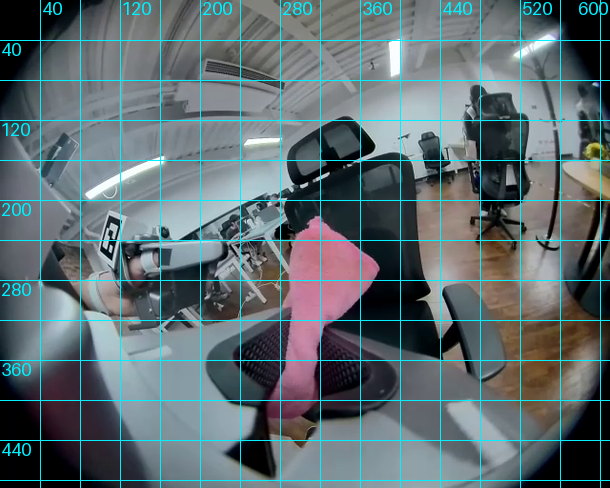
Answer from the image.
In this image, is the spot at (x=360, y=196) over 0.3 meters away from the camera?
yep
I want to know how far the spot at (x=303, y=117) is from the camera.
around 2.991 meters
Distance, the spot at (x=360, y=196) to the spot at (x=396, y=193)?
around 0.100 meters
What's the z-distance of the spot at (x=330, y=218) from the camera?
around 0.451 meters
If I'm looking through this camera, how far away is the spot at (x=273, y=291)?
around 1.792 meters
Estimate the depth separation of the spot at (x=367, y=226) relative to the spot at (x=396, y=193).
around 0.063 meters
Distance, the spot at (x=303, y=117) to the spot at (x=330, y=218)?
around 4.055 meters
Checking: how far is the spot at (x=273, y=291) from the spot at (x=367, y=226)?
around 1.663 meters
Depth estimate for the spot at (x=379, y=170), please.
around 0.339 meters
